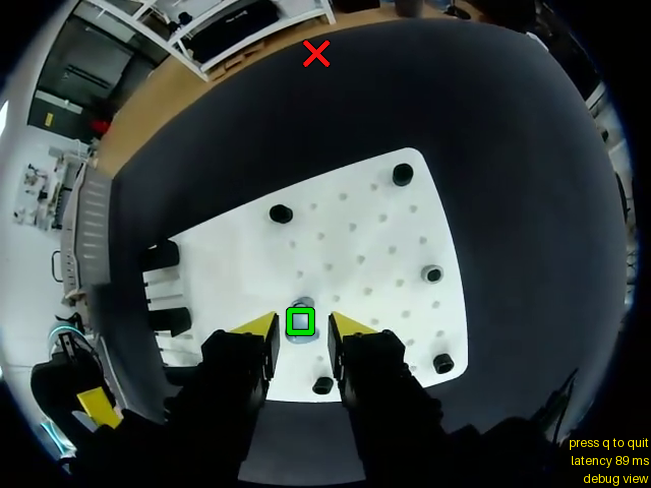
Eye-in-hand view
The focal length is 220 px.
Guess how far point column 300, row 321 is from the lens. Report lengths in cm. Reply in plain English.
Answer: The depth is 10.3 cm.
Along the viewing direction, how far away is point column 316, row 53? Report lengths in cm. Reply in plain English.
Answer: Close to 16.0 cm.
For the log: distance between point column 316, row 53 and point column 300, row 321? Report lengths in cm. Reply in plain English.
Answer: Around 23.8 cm, point to point.
